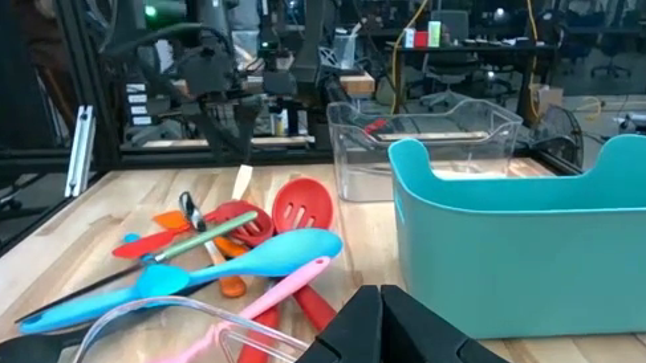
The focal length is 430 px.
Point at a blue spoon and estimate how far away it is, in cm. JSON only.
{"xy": [297, 245], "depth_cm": 39.8}
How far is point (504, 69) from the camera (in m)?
3.590
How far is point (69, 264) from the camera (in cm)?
45.1
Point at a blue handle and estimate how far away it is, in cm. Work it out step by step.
Pixel: (78, 310)
Edge pixels: (19, 328), (135, 295)
Span in the image = sqrt((135 - 19)^2 + (328 - 295)^2) = 121 px
Real span: about 8.9 cm
Distance from the camera = focal length * real span / span in the image = 430 * 8.9 / 121 = 31.6 cm
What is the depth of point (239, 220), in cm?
45.3
